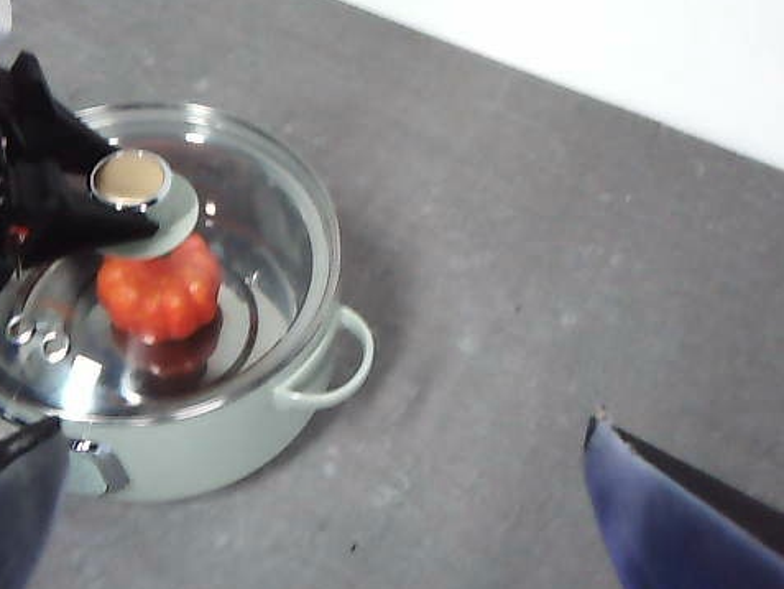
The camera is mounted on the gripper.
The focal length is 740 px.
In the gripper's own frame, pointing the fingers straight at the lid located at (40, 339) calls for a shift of 15.2 cm to the left and 9.4 cm down.
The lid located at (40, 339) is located 30.2 cm from the end effector's fingertips.
